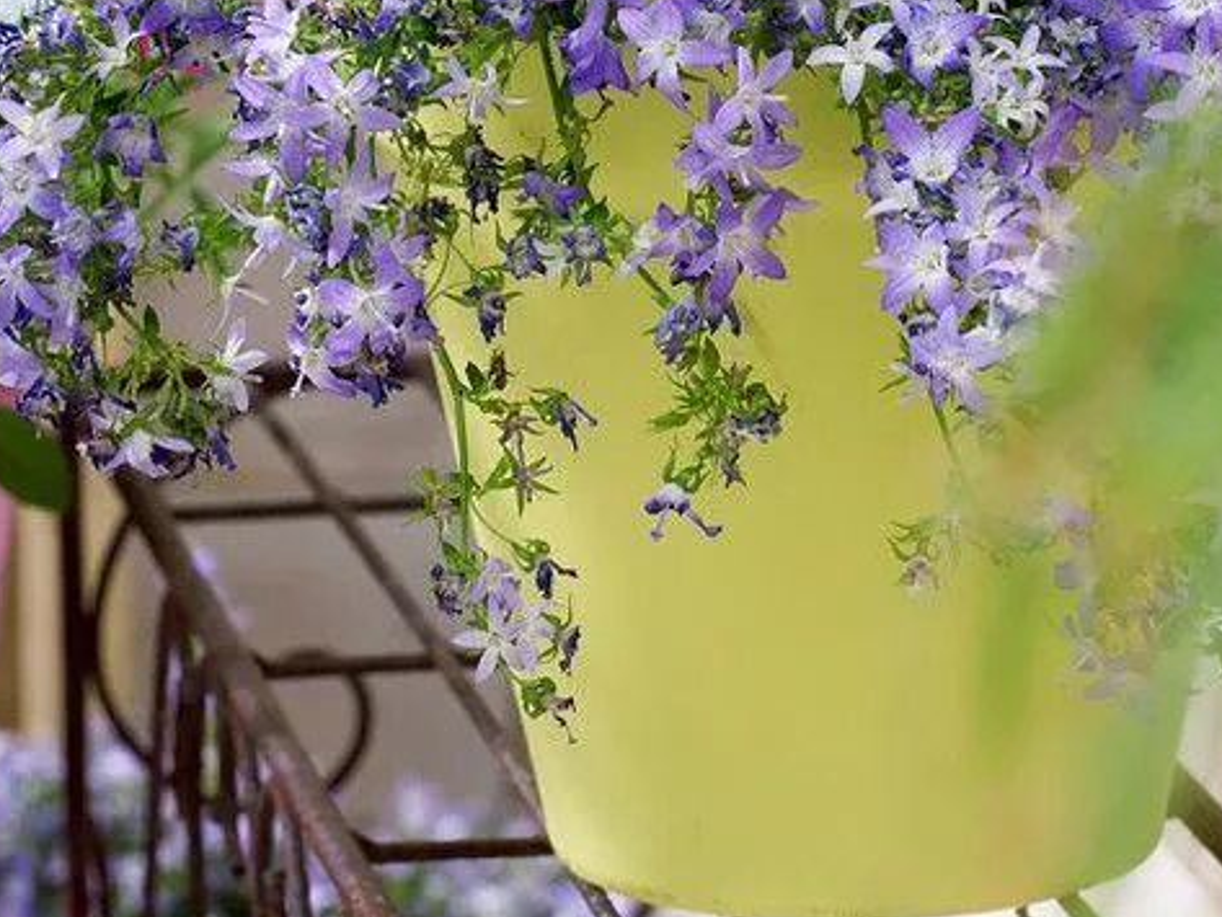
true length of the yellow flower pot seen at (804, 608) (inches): 6.3
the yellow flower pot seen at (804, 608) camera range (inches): 35.2
